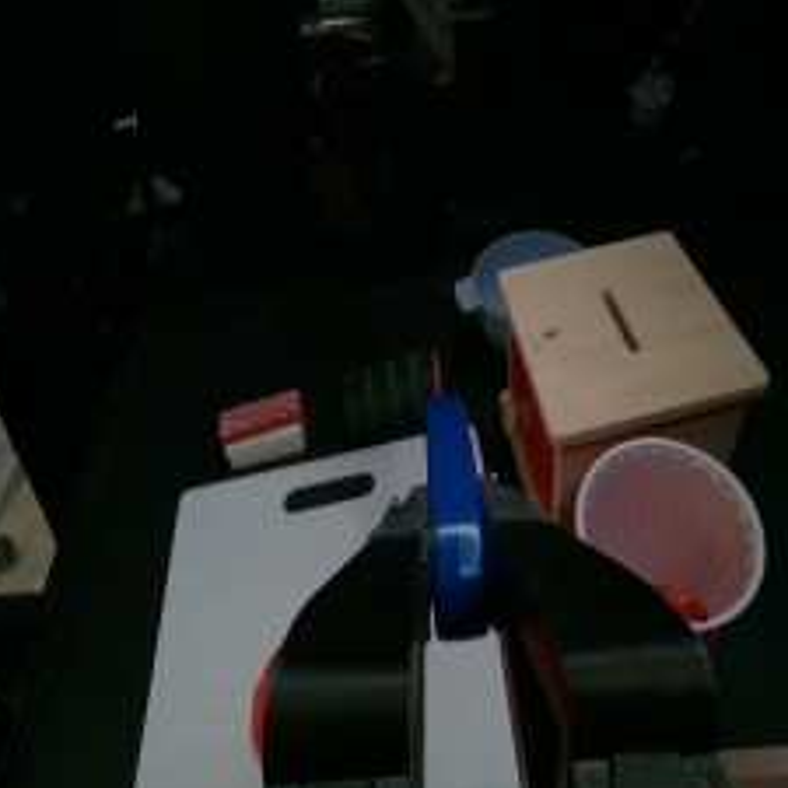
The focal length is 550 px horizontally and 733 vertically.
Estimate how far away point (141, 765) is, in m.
0.372
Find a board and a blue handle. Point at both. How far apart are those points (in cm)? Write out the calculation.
Board: at (232, 628), depth ~ 42.3 cm
Blue handle: at (446, 527), depth ~ 11.9 cm
Offset in the image plane ~ 18.2 cm
Depth offset = 42.3 - 11.9 = 30.4 cm
Distance = sqrt(offset in the image plane**2 + depth offset**2) = sqrt(18.2**2 + 30.4**2) = 35.4 cm
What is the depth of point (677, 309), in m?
0.403
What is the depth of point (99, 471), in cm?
54.5
